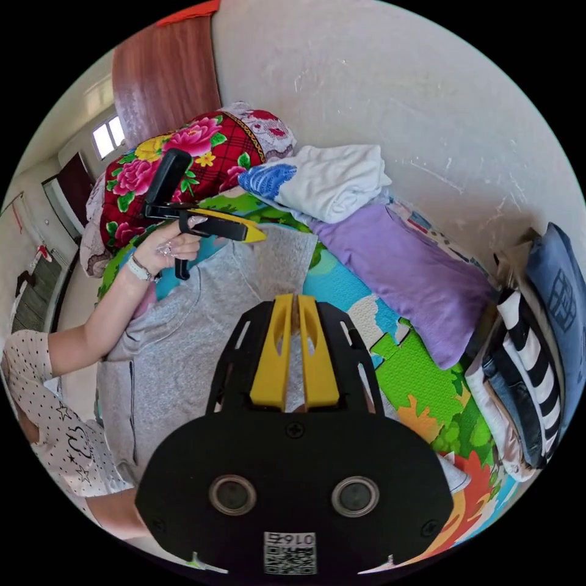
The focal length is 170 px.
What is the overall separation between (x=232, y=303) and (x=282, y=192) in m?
0.320

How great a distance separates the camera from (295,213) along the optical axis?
479 mm

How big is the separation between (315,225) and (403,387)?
395 mm

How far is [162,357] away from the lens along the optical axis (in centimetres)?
26.4

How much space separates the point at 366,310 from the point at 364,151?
484mm

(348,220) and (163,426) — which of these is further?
(348,220)

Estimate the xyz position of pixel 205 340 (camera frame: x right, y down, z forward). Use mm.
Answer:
(-162, 75, 283)

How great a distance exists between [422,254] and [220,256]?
0.500 meters

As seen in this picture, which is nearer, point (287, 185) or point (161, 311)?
point (161, 311)

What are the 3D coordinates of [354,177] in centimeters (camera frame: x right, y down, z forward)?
(14.8, -30.0, 34.9)

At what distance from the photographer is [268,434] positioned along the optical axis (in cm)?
4.3

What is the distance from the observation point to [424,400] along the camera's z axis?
0.211m

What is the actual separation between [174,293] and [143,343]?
0.137 metres

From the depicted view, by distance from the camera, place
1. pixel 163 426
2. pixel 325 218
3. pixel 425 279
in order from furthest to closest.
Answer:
pixel 325 218 > pixel 425 279 > pixel 163 426

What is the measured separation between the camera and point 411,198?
0.465 m

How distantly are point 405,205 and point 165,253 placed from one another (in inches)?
28.81

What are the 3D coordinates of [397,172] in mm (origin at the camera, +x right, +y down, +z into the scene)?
(363, -444, 443)

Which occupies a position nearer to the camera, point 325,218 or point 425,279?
point 425,279

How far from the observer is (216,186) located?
59.4 cm

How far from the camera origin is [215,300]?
330 mm

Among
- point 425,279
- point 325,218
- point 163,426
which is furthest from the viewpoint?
point 325,218

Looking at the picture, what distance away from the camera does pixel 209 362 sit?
0.259m

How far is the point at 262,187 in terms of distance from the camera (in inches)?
18.09
